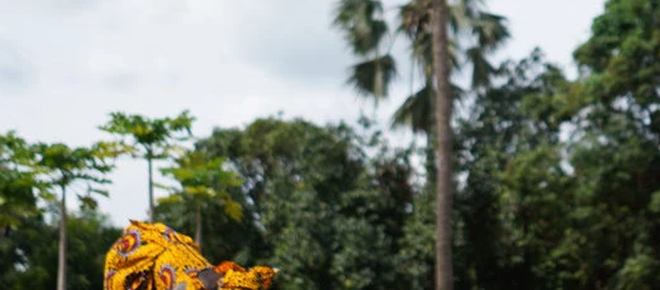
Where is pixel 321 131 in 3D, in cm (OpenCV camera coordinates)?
(-18, -32, 2160)

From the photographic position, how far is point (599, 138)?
17.8m

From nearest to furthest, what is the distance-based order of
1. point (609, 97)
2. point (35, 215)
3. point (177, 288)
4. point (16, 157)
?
1. point (177, 288)
2. point (16, 157)
3. point (35, 215)
4. point (609, 97)

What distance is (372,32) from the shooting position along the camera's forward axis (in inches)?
747

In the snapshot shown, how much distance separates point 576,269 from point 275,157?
26.0ft

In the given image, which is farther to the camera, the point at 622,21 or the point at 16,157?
the point at 622,21

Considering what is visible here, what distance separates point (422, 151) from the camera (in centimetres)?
2087

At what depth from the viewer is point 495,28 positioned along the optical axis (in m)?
20.2

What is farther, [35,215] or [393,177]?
[393,177]

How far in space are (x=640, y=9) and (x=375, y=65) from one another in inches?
208

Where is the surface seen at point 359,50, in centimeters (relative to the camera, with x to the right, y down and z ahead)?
(61, -193, 1927)

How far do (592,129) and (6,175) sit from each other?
11418 millimetres

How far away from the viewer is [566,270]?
20313 mm

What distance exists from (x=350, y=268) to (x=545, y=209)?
4.22 m

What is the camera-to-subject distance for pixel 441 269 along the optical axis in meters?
11.6

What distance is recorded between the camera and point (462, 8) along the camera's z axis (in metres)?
19.6

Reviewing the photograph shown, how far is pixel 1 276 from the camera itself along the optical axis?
19.8m

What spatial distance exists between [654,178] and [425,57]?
16.6 feet

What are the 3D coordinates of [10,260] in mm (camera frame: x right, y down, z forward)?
(-6815, 2468, 20219)

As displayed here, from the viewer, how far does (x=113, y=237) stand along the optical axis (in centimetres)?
2282

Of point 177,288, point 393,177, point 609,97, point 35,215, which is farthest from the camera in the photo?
point 393,177

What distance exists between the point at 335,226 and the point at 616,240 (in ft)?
18.8

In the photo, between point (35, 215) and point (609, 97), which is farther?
point (609, 97)
